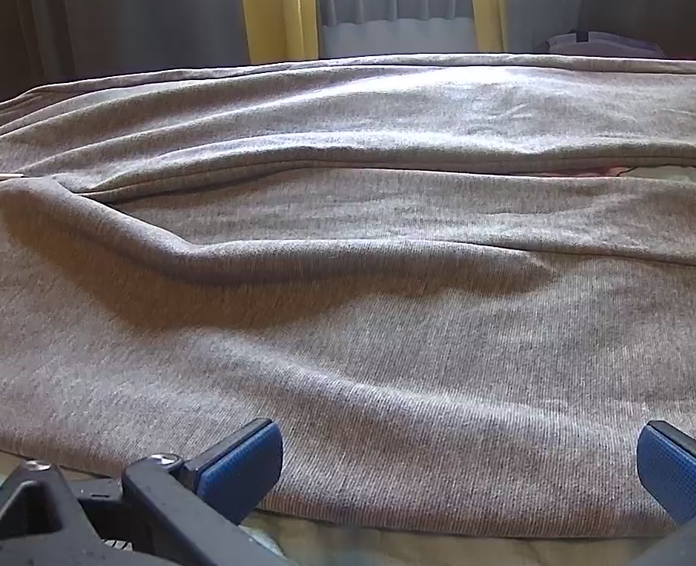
Is the spot at (x=651, y=181) more in the foreground than the spot at (x=190, y=16)? True or false?
Answer:
true
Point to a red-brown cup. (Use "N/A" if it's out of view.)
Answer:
N/A
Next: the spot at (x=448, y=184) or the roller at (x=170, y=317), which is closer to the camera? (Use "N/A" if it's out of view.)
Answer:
N/A
Find the pants. Give the pixel, then the depth in m. (Use "N/A" if it's out of view.)
Answer:
(x=451, y=308), 0.261 metres
How far does the camera sit from the spot at (x=319, y=154)?
Answer:
0.350 metres, roughly.
